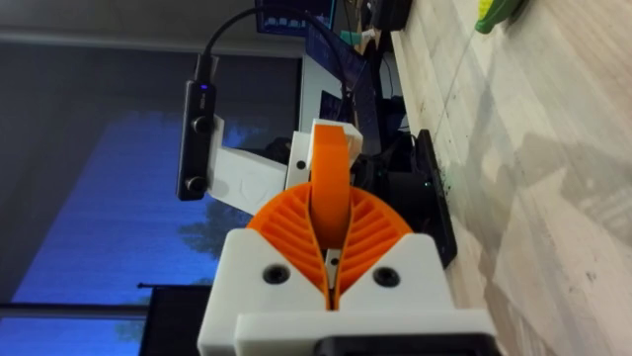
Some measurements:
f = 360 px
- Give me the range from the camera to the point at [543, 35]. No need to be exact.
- I'd say 1 foot.
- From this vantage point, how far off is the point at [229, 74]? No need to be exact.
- Estimated at 9 feet.
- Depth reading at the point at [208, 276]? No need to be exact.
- The camera is 7 feet from the point at [208, 276].
